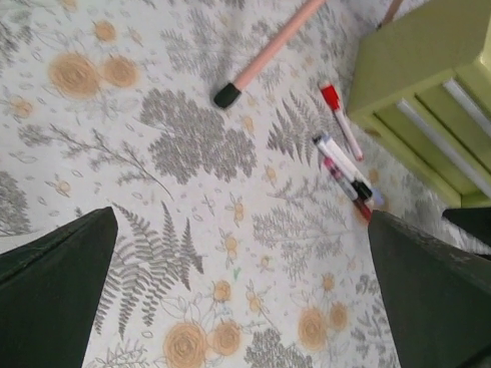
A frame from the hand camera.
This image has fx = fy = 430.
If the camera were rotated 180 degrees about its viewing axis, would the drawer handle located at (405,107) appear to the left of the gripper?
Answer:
yes
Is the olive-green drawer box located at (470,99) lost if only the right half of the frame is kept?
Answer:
no
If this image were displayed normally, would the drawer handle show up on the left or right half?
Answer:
right
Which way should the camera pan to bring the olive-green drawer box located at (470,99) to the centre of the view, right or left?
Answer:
right
